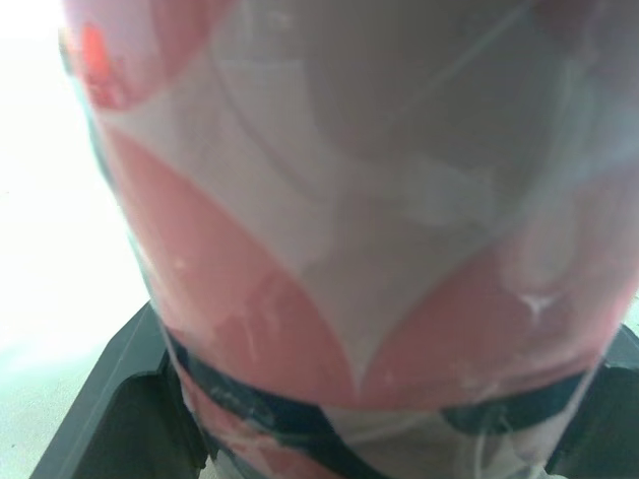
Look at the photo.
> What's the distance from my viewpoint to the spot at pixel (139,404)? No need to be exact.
Approximately 6 cm.
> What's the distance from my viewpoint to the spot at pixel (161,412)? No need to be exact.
Approximately 6 cm.
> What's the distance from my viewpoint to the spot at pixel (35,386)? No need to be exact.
Approximately 10 cm.
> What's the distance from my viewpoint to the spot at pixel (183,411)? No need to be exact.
Approximately 7 cm.
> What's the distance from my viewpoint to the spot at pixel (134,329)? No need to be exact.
Approximately 7 cm.
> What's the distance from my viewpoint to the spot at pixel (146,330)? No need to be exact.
Approximately 7 cm.
